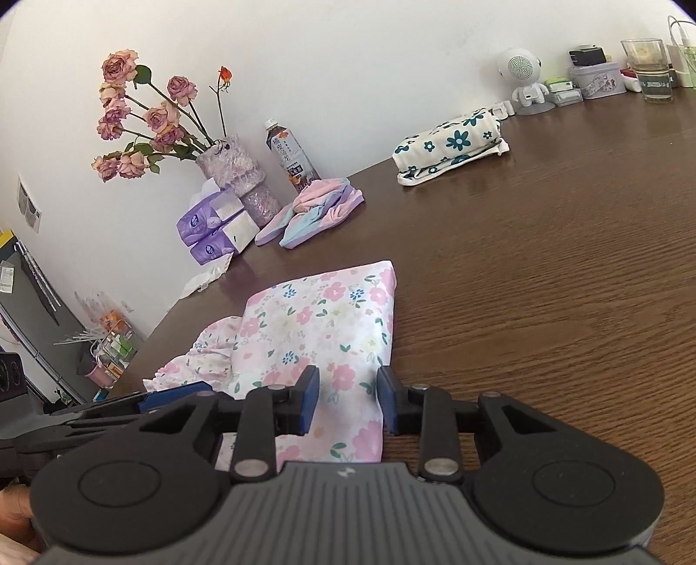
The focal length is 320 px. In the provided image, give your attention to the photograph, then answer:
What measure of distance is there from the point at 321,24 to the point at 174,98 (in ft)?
1.154

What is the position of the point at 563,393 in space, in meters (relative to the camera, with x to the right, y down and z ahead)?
(0.103, 0.047, 0.125)

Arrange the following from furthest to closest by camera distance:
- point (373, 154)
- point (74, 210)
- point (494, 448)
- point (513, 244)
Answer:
1. point (74, 210)
2. point (373, 154)
3. point (513, 244)
4. point (494, 448)

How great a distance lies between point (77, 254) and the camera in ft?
4.636

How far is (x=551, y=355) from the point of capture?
144 millimetres

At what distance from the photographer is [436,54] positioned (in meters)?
0.504

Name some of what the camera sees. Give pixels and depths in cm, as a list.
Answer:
- dark wooden table (543,269): 19.2 cm

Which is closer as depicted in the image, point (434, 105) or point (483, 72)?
point (483, 72)

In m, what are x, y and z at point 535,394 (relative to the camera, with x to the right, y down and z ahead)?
(0.092, 0.049, 0.134)

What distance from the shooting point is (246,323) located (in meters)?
0.227

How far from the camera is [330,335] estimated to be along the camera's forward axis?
18.1cm

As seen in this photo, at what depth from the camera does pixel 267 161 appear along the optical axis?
0.754 m

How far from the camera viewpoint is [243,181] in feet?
2.330

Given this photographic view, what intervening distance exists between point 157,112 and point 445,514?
30.01 inches

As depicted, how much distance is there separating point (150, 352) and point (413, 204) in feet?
1.695

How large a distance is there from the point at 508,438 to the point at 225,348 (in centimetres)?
28.0

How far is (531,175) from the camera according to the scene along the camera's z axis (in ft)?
0.971

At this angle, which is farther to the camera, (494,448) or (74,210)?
(74,210)
